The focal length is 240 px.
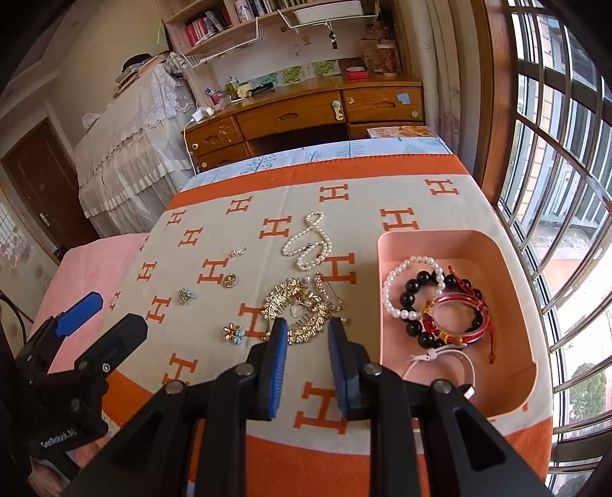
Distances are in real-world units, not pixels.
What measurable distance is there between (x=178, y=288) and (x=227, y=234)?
11.7 cm

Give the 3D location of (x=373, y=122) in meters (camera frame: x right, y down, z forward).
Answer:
(0.282, -0.595, 0.827)

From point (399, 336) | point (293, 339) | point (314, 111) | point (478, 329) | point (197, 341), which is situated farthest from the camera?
point (314, 111)

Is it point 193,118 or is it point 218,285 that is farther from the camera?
point 193,118

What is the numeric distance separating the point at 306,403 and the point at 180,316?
7.99 inches

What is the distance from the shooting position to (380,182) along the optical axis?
1.139 feet

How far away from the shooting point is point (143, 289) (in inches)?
13.23

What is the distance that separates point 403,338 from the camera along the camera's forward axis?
193 mm

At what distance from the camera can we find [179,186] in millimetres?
1158

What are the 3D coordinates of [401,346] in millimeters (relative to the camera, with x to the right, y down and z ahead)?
(84, 75, 188)

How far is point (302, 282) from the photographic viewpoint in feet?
0.85

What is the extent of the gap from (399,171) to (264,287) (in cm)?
29.1

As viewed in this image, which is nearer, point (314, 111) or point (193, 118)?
point (314, 111)

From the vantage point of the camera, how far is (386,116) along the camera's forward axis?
31.27 inches

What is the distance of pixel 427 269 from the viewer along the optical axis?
0.23 meters

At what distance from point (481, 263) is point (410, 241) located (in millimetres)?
88

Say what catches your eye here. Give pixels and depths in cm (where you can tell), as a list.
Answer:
- flower brooch (233,333): 24.0 cm
- small blue brooch (184,294): 28.8 cm
- ring (239,250)
- pink tray (398,244): 22.4 cm
- pearl necklace (308,242)

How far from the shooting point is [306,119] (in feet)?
2.89
